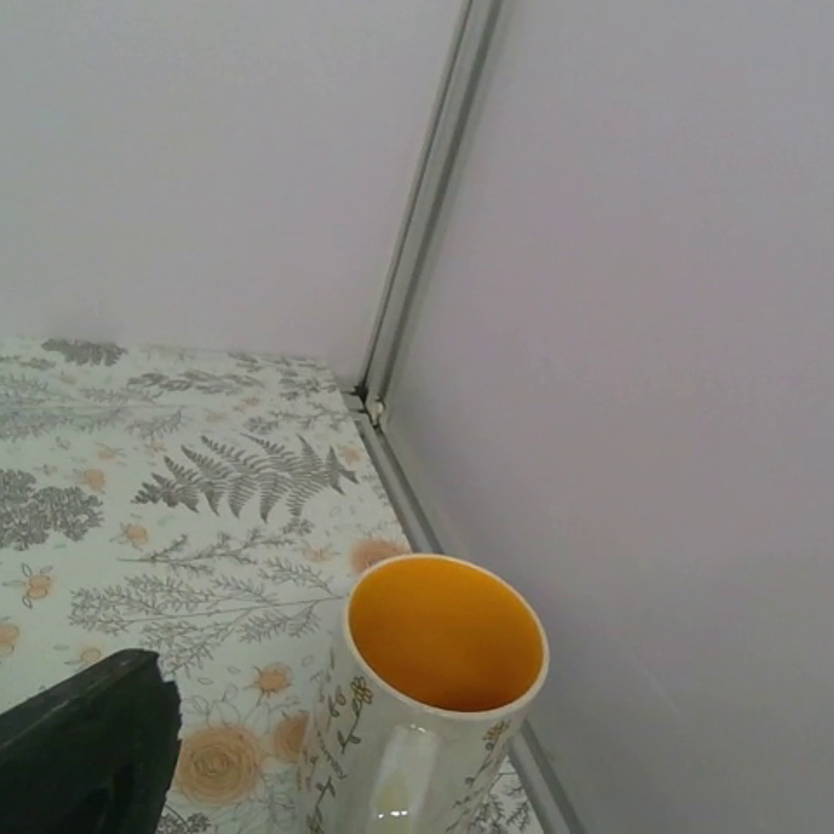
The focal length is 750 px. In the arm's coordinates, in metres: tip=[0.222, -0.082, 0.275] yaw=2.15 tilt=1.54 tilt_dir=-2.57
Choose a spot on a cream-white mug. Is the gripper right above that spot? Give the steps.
Cream-white mug: pixel (438, 655)
Going straight down, the gripper lands: below the picture
Error right in the picture ≈ 0.018 m
Error up in the picture ≈ 0.189 m
Picture right, in the arm's axes = (cos(yaw), sin(yaw)) = (cos(2.15), sin(2.15)) = (-0.547, 0.837)
Picture up, in the arm's axes = (-sin(yaw), cos(yaw)) = (-0.837, -0.547)
Move = error right · picture right + error up · picture up = 0.018 · (-0.547, 0.837) + 0.189 · (-0.837, -0.547) = (-0.168, -0.088) m
Target = tip + move = (0.222, -0.082) + (-0.168, -0.088) = (0.054, -0.170) m
Distance to move = √((-0.168)² + (-0.088)²) = 0.190 m
Lined up (within 0.02 m)? 0.190 ≥ 0.02, so no
